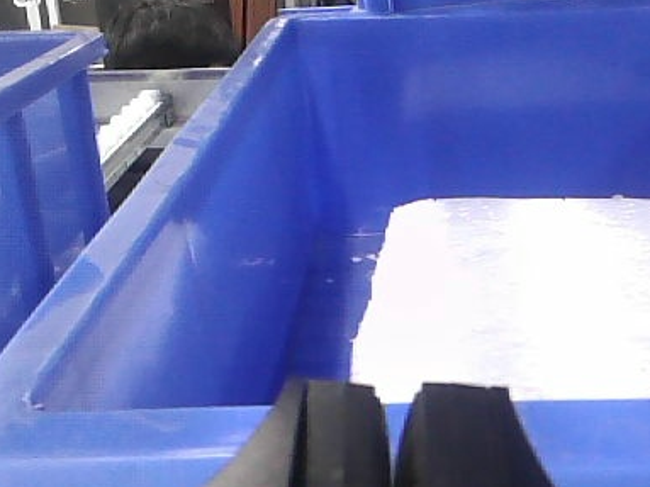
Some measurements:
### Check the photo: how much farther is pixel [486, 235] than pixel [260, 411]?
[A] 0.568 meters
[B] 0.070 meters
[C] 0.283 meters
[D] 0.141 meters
C

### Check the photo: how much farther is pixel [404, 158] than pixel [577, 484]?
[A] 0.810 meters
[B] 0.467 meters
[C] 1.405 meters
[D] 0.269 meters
B

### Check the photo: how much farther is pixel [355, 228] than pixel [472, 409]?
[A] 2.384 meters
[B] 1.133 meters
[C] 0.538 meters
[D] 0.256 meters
C

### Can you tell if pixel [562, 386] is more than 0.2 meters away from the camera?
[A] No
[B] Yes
B

